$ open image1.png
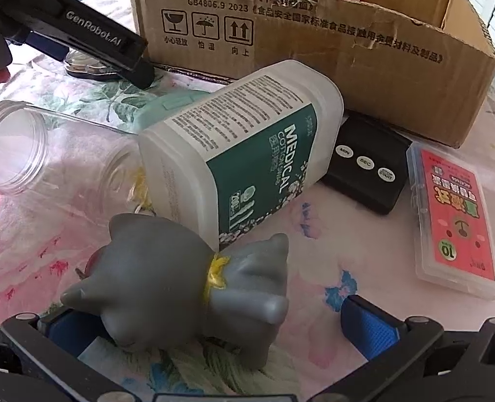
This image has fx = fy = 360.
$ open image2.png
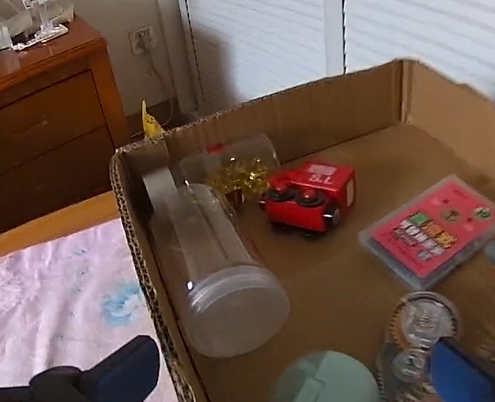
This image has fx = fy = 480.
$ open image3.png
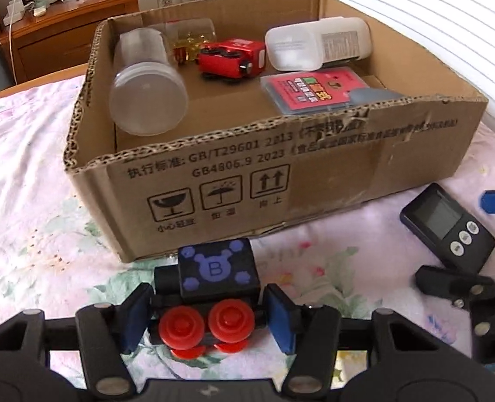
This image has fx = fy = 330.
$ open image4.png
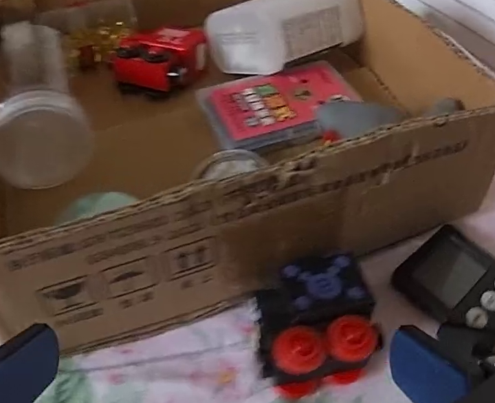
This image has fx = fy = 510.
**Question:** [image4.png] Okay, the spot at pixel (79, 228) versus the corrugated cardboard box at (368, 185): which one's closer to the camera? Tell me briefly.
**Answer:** The spot at pixel (79, 228), I think.

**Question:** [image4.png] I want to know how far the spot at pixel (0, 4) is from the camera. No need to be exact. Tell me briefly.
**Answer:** 314 mm.

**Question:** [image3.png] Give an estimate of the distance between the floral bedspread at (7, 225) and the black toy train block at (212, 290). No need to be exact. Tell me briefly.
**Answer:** I'd say 170 mm.

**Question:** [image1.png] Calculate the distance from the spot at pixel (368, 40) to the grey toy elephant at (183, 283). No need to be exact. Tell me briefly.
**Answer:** ~174 mm

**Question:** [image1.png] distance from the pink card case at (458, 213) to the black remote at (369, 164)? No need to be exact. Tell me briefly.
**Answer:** They're about 58 mm apart.

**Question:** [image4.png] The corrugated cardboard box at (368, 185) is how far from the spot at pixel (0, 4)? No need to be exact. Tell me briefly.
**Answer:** That's roughly 282 mm.

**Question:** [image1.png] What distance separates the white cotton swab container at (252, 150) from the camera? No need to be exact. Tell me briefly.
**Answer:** It's roughly 132 mm from the lens.

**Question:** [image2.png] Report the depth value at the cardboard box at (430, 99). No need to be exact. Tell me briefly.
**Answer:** It's 368 mm away.

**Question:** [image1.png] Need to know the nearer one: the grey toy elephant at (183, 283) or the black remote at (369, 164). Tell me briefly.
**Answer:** The grey toy elephant.

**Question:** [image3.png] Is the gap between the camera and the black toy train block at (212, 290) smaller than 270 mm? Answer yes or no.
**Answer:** yes

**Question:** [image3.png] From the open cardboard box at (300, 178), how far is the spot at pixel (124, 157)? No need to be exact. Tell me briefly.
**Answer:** Just about 86 mm.

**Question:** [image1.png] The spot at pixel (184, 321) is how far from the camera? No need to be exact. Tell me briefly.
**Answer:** Estimated at 109 mm.

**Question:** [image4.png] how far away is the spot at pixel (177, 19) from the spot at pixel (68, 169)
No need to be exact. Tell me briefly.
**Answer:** Somewhere around 186 mm.

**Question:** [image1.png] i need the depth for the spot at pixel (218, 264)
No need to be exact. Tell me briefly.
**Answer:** The depth is 116 mm.

